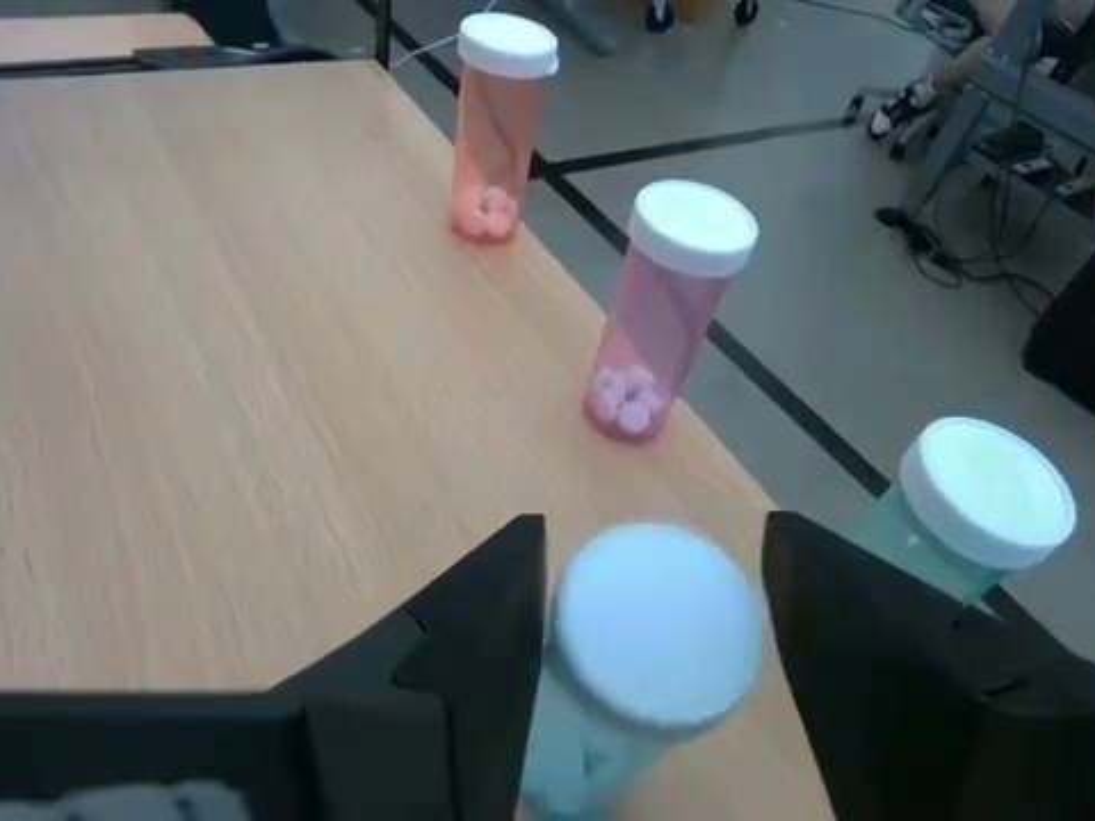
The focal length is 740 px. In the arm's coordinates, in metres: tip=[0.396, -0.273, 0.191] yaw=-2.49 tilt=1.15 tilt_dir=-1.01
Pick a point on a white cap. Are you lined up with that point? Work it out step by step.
White cap: at (646, 621)
Going straight down, the gripper lands at: (654, 540)
Offset right in the picture ≈ -0.004 m
Offset up in the picture ≈ -0.018 m
Picture right, in the arm's axes = (cos(yaw), sin(yaw)) = (cos(-2.49), sin(-2.49)) = (-0.795, -0.606)
Picture up, in the arm's axes = (-sin(yaw), cos(yaw)) = (0.606, -0.795)
Move = offset right × picture right + offset up × picture up = -0.004 × (-0.795, -0.606) + (-0.018) × (0.606, -0.795) = (-0.008, 0.017) m
New position = tip + move = (0.396, -0.273) + (-0.008, 0.017) = (0.388, -0.256) m
Length of the move = √((-0.008)² + 0.017²) = 0.019 m
Lined up (within 0.02 m)? 0.019 < 0.02, so yes
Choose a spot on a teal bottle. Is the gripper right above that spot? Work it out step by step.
Teal bottle: at (972, 523)
Going straight down, the gripper lands at: (654, 540)
Offset right in the picture ≈ 0.051 m
Offset up in the picture ≈ 0.006 m
Picture right, in the arm's axes = (cos(yaw), sin(yaw)) = (cos(-2.49), sin(-2.49)) = (-0.795, -0.606)
Picture up, in the arm's axes = (-sin(yaw), cos(yaw)) = (0.606, -0.795)
Move = offset right × picture right + offset up × picture up = 0.051 × (-0.795, -0.606) + 0.006 × (0.606, -0.795) = (-0.037, -0.036) m
New position = tip + move = (0.396, -0.273) + (-0.037, -0.036) = (0.359, -0.309) m
Length of the move = √((-0.037)² + (-0.036)²) = 0.052 m
Lined up (within 0.02 m)? 0.052 ≥ 0.02, so no
